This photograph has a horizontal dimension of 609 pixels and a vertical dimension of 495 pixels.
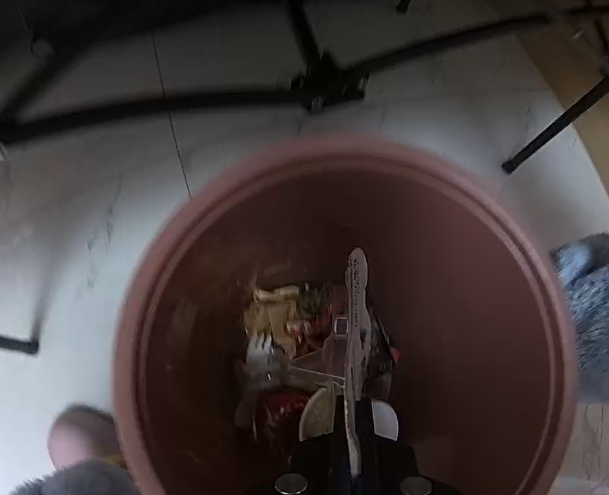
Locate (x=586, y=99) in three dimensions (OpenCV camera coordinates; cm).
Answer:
(37.6, -22.3, 42.3)

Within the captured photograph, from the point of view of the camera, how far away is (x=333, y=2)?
0.709m

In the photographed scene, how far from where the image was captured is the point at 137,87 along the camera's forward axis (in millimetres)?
594

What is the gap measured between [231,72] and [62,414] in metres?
0.579

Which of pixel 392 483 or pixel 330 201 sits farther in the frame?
pixel 330 201

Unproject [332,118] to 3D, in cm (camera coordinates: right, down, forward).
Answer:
(4.1, -20.8, 62.1)

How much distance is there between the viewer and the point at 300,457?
87 millimetres

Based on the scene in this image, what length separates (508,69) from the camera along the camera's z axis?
2.399 ft

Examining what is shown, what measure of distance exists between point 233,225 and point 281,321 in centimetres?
18.0

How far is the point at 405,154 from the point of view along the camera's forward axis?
0.720 feet

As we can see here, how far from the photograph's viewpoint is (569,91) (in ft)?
2.255

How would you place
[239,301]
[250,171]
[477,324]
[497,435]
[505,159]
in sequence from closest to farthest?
1. [250,171]
2. [497,435]
3. [477,324]
4. [239,301]
5. [505,159]

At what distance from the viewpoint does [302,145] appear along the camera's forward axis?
0.690 feet

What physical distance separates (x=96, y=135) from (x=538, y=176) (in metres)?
0.773

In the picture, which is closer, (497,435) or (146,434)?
(146,434)

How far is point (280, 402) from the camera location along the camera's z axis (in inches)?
14.00

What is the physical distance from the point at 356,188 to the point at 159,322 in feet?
0.456
